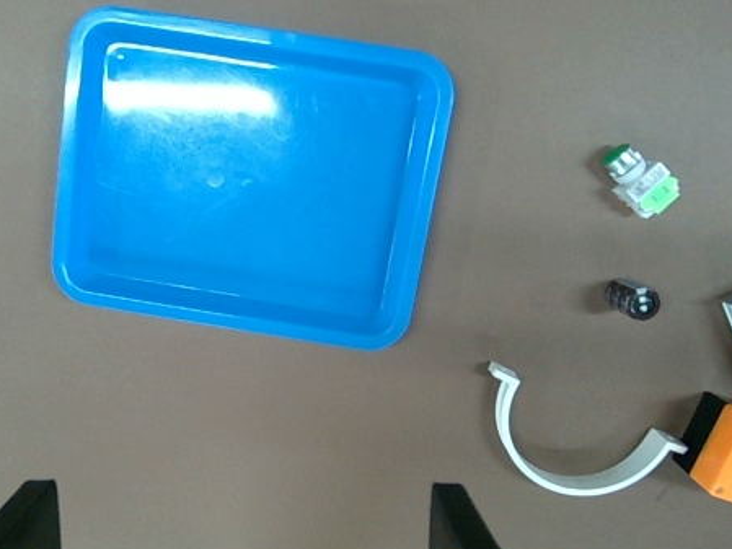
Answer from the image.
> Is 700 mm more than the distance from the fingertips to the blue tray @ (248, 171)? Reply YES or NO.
YES
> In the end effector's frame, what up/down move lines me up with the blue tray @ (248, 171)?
up: 125 mm
